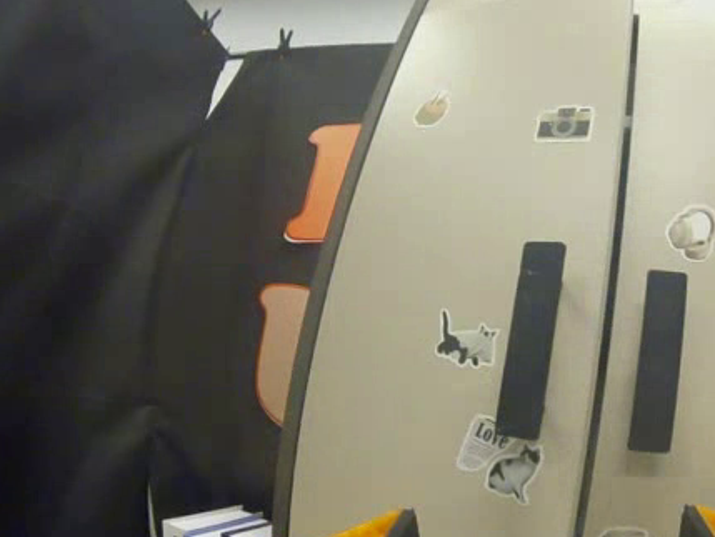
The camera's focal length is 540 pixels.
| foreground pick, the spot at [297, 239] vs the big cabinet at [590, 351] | big cabinet at [590, 351] |
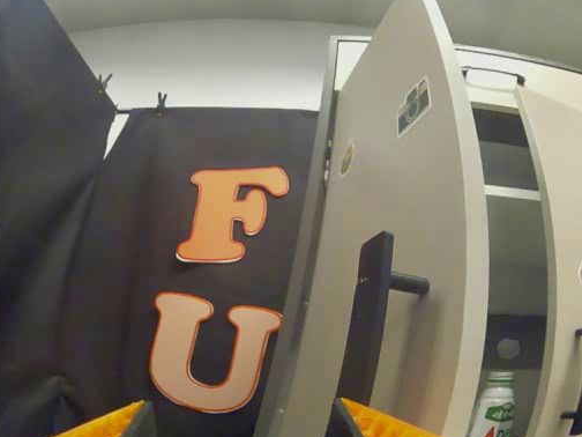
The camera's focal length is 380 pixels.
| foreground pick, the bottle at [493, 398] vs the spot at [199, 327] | bottle at [493, 398] |
